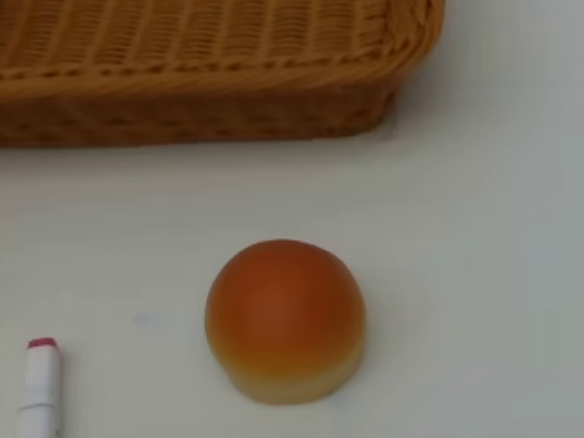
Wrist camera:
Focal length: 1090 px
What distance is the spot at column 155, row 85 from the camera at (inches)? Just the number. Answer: 19.1
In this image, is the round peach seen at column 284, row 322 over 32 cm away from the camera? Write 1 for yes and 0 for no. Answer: 1
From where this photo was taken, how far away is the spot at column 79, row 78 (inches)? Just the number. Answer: 19.3
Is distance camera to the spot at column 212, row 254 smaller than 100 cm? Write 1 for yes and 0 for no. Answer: 1
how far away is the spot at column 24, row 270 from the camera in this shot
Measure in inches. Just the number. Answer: 20.1
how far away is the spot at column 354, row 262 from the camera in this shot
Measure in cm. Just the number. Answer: 48.9
